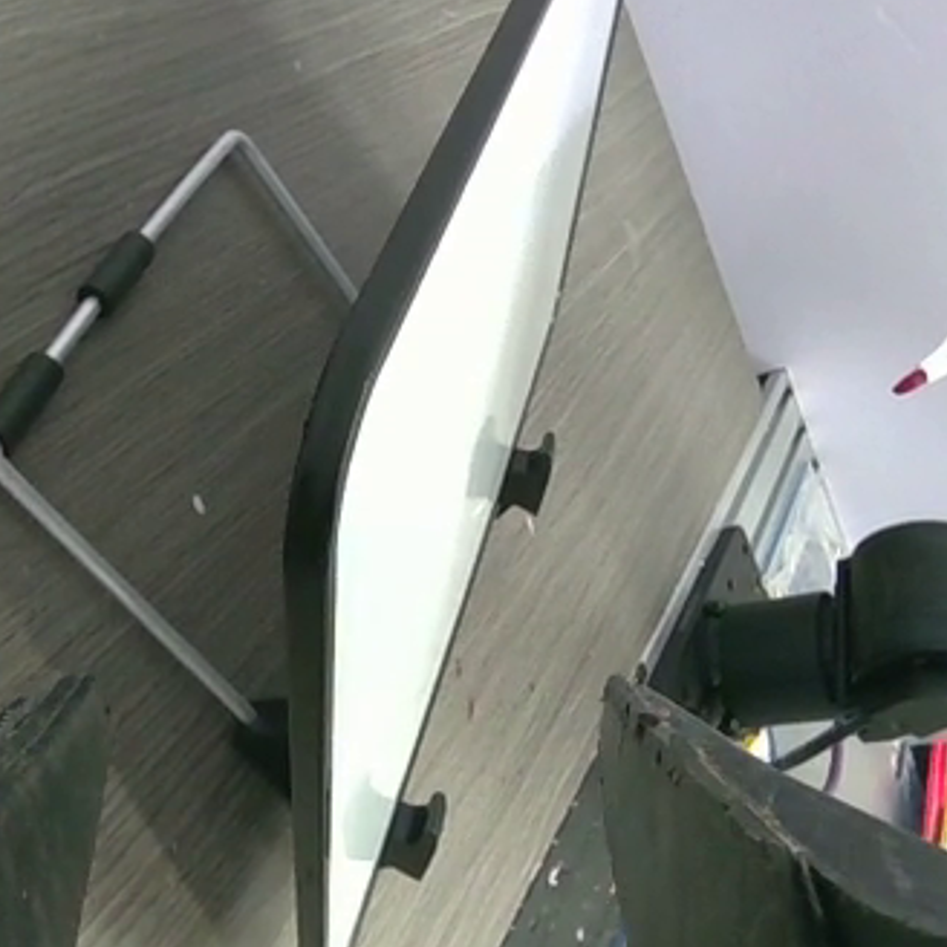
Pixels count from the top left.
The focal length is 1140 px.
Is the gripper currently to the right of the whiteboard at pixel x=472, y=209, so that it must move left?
no

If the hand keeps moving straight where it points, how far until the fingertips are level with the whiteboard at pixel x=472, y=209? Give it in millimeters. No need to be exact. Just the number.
67

